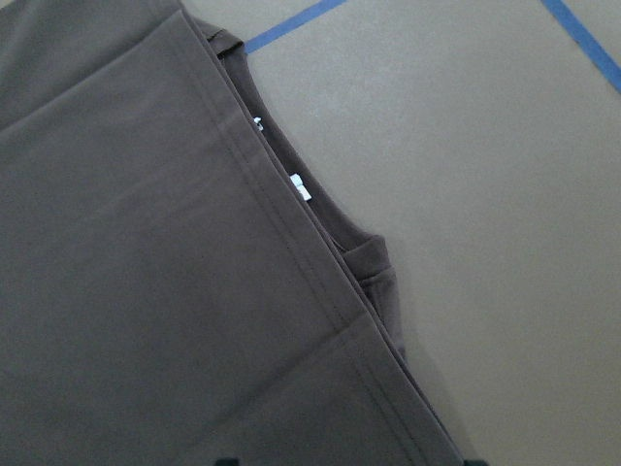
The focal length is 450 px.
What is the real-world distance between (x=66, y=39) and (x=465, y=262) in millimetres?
334

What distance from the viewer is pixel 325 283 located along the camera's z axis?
0.253 metres

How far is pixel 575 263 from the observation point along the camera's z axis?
0.232 metres

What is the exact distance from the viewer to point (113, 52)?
0.332m

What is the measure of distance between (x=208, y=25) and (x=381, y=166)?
16.8cm

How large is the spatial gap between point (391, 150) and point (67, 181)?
0.717ft

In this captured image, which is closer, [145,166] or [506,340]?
[506,340]

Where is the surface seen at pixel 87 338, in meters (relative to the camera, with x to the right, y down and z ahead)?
(-0.136, 0.065, 0.272)

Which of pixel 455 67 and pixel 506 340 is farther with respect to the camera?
pixel 455 67

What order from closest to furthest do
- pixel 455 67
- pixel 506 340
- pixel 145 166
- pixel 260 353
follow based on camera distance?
pixel 506 340, pixel 260 353, pixel 455 67, pixel 145 166

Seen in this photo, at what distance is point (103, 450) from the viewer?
0.251 metres

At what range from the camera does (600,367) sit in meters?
0.217

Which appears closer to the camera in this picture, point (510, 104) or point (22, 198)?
point (510, 104)

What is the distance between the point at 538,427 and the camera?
0.706ft

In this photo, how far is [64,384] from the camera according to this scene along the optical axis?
10.48 inches

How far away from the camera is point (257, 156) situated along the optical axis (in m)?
0.283

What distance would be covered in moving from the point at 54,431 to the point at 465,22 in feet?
1.145

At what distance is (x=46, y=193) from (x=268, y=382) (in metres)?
0.202

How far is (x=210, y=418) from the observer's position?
0.803ft

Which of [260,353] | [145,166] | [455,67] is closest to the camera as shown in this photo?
[260,353]

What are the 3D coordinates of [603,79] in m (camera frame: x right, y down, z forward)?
(0.166, -0.087, 0.255)

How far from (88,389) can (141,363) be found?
35mm

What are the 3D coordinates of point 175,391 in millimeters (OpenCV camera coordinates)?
(-77, 90, 253)
